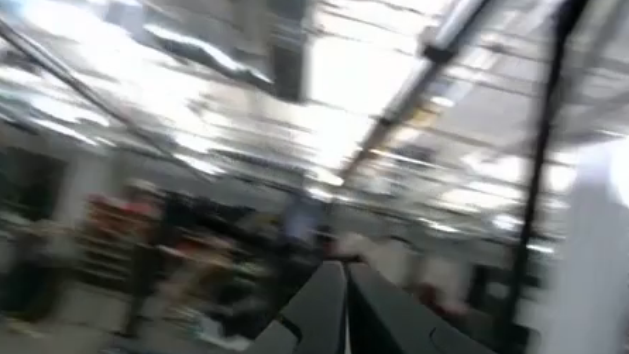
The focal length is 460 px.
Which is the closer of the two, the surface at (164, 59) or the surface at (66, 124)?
surface at (164, 59)

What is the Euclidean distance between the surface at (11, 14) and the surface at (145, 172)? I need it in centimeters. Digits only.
210

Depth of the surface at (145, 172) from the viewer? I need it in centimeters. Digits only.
547

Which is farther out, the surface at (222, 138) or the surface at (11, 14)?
surface at (222, 138)

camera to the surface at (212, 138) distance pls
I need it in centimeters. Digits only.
542

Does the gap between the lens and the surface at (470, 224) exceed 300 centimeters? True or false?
true

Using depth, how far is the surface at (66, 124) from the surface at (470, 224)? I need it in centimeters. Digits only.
468

